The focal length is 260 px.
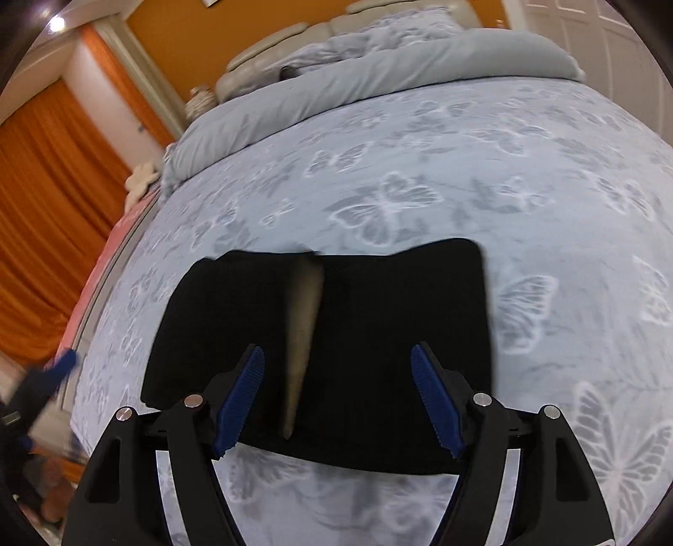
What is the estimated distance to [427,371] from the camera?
0.315 feet

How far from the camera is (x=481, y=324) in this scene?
0.178 metres

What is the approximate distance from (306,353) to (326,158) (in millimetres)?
396

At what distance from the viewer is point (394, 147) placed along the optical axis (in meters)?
0.401

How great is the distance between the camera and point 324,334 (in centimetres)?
22.9

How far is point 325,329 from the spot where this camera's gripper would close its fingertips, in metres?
0.103

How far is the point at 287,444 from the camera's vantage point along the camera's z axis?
179 millimetres

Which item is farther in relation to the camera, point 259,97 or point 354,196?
point 259,97

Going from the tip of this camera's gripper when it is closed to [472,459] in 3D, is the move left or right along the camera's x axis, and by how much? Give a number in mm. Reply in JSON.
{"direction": "right", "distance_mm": 33}

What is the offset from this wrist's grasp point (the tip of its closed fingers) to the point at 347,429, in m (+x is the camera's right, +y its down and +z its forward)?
(0.006, 0.073, 0.044)

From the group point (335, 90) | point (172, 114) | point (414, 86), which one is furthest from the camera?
point (172, 114)

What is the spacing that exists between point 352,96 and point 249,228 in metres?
0.577

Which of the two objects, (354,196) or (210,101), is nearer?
(354,196)

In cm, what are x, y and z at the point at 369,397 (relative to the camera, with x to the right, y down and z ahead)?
(2.4, 8.7, 18.2)

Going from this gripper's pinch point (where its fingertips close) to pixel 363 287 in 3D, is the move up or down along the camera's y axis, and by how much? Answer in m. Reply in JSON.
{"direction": "up", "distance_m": 0.032}

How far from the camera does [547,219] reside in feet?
0.671

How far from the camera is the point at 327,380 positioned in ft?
0.665

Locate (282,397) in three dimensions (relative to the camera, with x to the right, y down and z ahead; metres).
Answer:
(-0.047, 0.097, 0.202)

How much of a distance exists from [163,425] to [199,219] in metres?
0.639

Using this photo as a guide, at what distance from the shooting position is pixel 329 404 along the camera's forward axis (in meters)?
0.190

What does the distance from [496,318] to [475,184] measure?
0.182 meters

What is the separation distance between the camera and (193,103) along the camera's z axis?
1538mm

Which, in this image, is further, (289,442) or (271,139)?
(271,139)

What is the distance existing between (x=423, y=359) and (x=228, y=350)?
0.204 m

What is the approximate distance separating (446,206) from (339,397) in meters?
0.232

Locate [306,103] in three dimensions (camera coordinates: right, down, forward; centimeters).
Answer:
(-10.5, -59.5, 71.2)

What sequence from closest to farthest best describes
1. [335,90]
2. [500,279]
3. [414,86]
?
[500,279] < [414,86] < [335,90]
